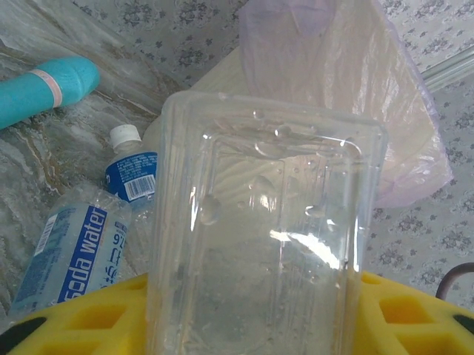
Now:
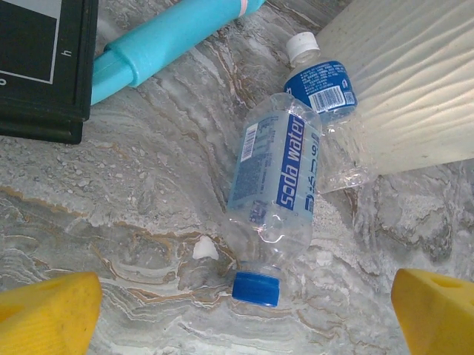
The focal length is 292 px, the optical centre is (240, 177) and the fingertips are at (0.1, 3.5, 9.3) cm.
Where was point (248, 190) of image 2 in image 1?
[30, 290]
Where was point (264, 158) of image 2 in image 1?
[52, 254]
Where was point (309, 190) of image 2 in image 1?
[106, 281]
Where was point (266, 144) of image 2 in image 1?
[57, 238]
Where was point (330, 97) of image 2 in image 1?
[144, 185]
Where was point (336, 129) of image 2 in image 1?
[150, 213]
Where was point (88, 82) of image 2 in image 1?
out of view
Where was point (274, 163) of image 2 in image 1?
[62, 259]
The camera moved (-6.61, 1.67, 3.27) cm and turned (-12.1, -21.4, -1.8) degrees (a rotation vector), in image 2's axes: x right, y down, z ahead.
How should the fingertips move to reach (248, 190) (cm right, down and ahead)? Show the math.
In image 1: (30, 290)
Lens distortion: small
Without the rotation = (30, 290) rotated by (12.1, 21.4, 1.8) degrees = (170, 207)
Shift in x = 170 - 248 = -78 px
Pixels from centre = 170 - 240 = -70 px
Depth = (focal length × move right - pixels from centre × move ahead) / shift = (292 × (-6.61) - (-70) × 3.27) / (-78) = (-1930.12 - (-228.9)) / (-78) = -1701.22 / (-78) = 21.8 cm
Right of the camera = (x - centre x) × depth / focal length = (248 - 240) × 21.8 / 292 = 0.6 cm
Down from the camera = (y - centre y) × depth / focal length = (190 - 177) × 21.8 / 292 = 1.0 cm
Offset = (right, down, depth) - fingertips = (0.6, 1.0, 21.8) - (0.1, 3.5, 9.3) = (0.5, -2.5, 12.5) cm
Would the fingertips close on that exact spot? no
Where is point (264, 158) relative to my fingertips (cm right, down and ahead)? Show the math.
In image 1: (52, 254)
Lens distortion: small
Without the rotation = (52, 254) rotated by (12.1, 21.4, 1.8) degrees = (183, 180)
Shift in x = 183 - 264 = -81 px
Pixels from centre = 183 - 240 = -57 px
Depth = (focal length × move right - pixels from centre × move ahead) / shift = (292 × (-6.61) - (-57) × 3.27) / (-81) = (-1930.12 - (-186.39)) / (-81) = -1743.73 / (-81) = 21.5 cm
Right of the camera = (x - centre x) × depth / focal length = (264 - 240) × 21.5 / 292 = 1.8 cm
Down from the camera = (y - centre y) × depth / focal length = (158 - 177) × 21.5 / 292 = -1.4 cm
Offset = (right, down, depth) - fingertips = (1.8, -1.4, 21.5) - (0.1, 3.5, 9.3) = (1.7, -4.9, 12.2) cm
Would the fingertips close on that exact spot? no
